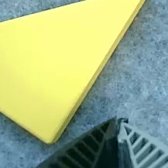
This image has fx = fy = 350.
Tell me if the yellow triangle at (x=38, y=64) is nearer to the camera than 9 inches. Answer in JSON. -> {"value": true}
Please tell me the depth of pixel (x=109, y=114) as seen from the camera. [inches] Answer in JSON. -> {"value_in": 5}
what is distance between pixel (x=109, y=114) and pixel (x=26, y=114)
[inches] Answer in JSON. -> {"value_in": 1}
Report the depth value at pixel (x=32, y=136). [inches] Answer in JSON. -> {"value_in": 5}
What depth does the camera see pixel (x=85, y=109) at? [inches] Answer in JSON. -> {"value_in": 5}
What's the depth to pixel (x=43, y=60)? [inches] Answer in JSON. -> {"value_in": 5}
